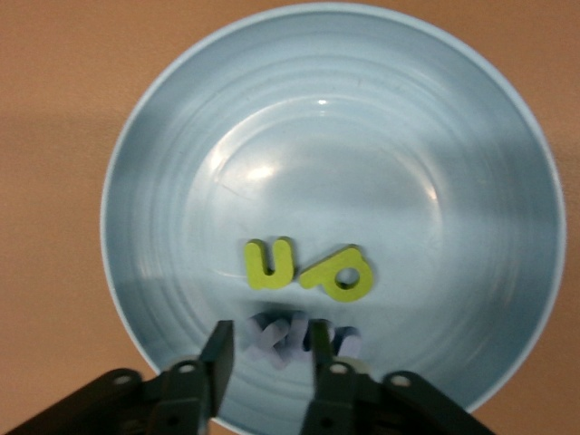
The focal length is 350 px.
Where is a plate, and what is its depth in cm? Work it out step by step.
Position in the image: (335, 118)
Edges: (103, 246), (559, 184)
Apparent size = sqrt((559 - 103)**2 + (246 - 184)**2) = 460 px
True size ~ 19.4 cm
Depth = focal length * true size / apparent size = 350 * 19.4 / 460 = 14.8 cm
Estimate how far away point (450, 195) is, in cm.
16.1
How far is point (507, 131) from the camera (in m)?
0.139
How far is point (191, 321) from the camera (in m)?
0.183
